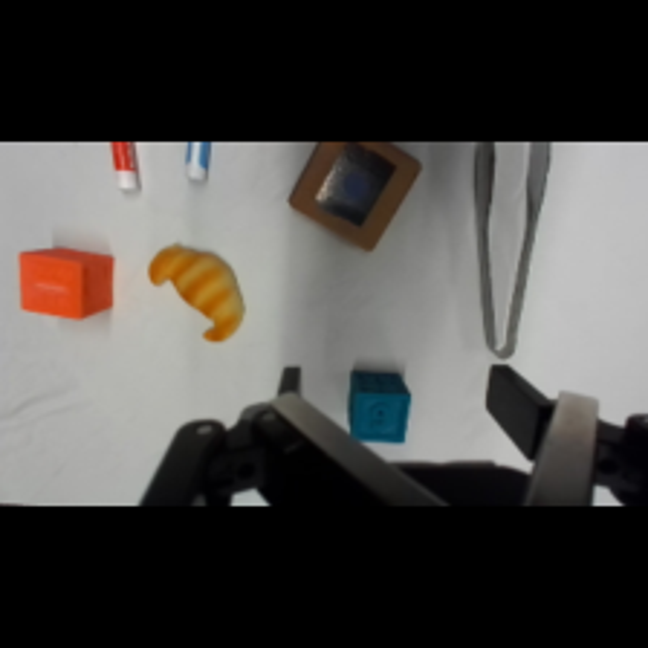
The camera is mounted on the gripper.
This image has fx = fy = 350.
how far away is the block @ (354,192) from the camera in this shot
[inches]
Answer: 12.2 inches
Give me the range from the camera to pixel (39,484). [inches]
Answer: 17.1 inches
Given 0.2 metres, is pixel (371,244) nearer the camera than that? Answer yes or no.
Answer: no
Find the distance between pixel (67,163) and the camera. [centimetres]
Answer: 33.6 centimetres
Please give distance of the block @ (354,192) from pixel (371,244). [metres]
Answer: 0.048 metres
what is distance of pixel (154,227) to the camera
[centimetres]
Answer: 35.3 centimetres
